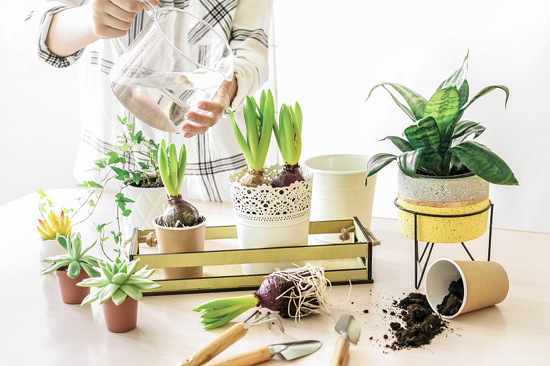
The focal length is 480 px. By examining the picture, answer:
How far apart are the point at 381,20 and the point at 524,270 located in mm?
1314

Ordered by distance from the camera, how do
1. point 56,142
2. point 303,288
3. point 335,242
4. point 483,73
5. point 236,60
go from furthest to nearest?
point 56,142
point 483,73
point 236,60
point 335,242
point 303,288

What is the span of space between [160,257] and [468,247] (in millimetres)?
612

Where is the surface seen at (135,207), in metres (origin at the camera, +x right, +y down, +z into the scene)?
(-0.28, 0.05, 0.98)

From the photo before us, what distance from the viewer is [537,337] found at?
672 millimetres

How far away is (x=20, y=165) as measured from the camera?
2.07m

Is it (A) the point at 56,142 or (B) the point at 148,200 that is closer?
(B) the point at 148,200

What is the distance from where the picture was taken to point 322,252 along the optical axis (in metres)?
0.81

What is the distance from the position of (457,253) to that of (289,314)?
1.37 ft

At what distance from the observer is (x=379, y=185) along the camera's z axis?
82.0 inches

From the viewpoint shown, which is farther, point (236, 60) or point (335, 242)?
point (236, 60)

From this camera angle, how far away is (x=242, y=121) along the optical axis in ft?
4.58

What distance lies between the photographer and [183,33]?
2.41 ft

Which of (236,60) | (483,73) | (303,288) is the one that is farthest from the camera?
(483,73)

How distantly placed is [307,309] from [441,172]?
314mm

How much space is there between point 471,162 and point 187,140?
0.95 metres

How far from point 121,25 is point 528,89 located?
1.52 metres

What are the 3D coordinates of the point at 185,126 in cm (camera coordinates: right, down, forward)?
(-14, -9, 78)

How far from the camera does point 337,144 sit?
6.98 ft

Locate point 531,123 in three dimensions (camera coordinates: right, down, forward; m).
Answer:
(0.95, -0.22, 1.79)

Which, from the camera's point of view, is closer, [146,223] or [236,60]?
[146,223]

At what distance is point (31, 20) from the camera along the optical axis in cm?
120

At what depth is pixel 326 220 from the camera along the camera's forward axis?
1.00m
